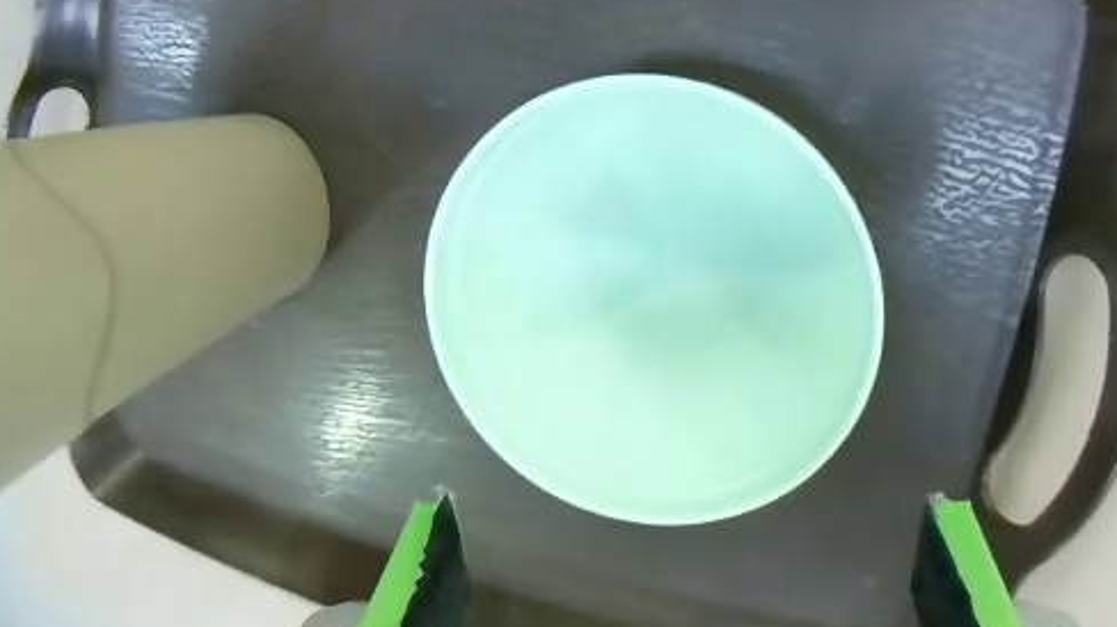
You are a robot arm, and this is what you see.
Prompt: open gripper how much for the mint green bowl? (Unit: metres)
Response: 0.112

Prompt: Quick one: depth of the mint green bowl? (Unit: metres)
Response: 0.235

